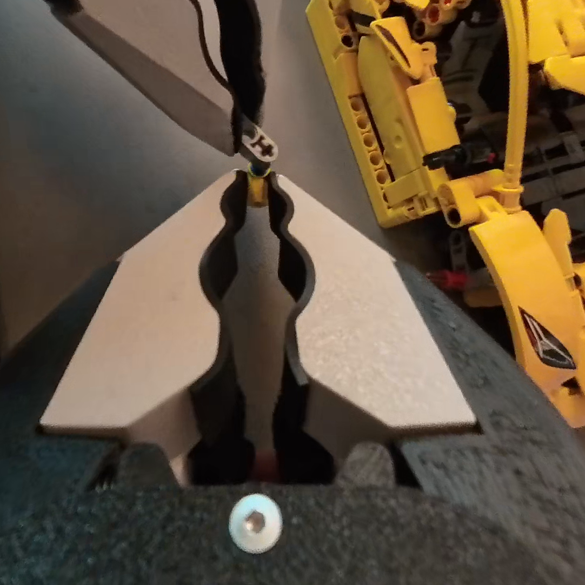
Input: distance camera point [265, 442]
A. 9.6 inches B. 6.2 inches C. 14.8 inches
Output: B
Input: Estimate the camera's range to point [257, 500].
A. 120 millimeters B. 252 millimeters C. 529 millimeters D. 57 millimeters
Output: D
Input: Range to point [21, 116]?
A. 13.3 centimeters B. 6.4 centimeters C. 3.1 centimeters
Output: A
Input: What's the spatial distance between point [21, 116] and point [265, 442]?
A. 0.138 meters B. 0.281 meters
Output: A
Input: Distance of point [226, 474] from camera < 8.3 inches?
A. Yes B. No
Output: A
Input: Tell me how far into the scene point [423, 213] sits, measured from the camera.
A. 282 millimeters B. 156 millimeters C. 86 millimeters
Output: B
